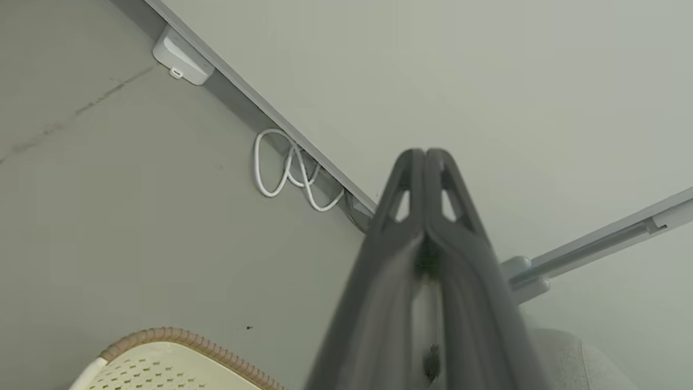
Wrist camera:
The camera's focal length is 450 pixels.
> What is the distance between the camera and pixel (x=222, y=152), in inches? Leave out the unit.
31.1
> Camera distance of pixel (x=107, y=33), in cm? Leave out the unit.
72.9
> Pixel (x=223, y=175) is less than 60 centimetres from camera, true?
nope
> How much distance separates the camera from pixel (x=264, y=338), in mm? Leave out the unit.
698
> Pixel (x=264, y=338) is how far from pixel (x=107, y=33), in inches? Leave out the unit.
20.2
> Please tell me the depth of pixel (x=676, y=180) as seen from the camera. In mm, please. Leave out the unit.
709
